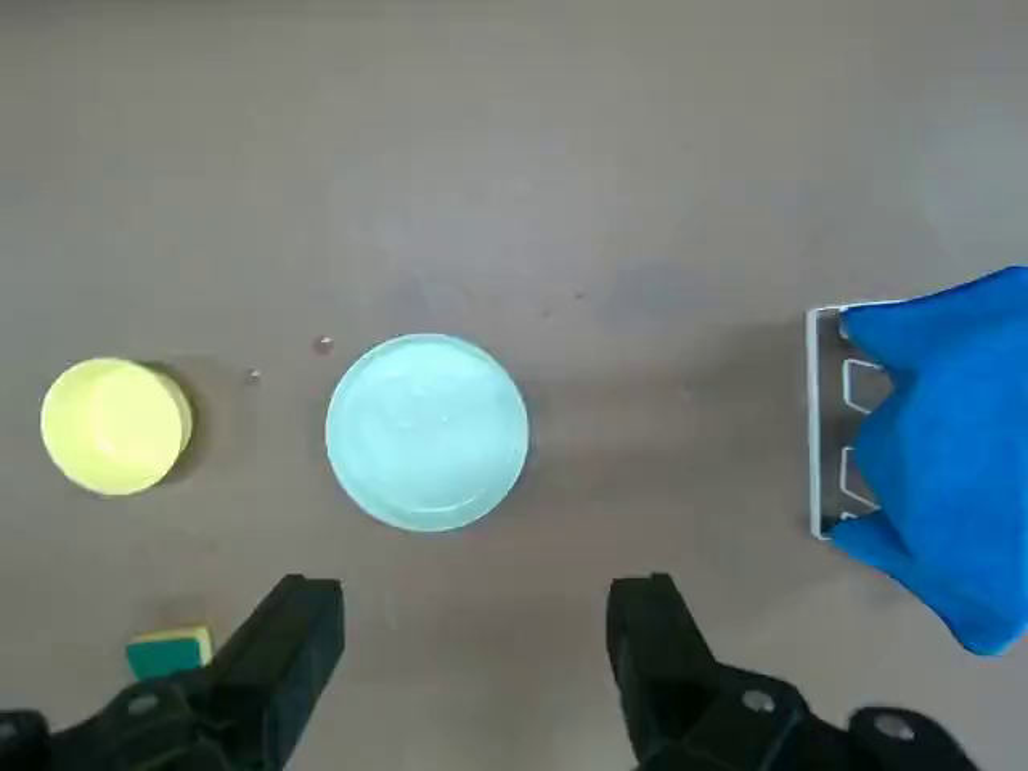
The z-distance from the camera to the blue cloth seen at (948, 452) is 44.0 cm.
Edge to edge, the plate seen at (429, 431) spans 18.5 cm.
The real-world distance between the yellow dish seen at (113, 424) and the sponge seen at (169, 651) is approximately 22.1 cm.
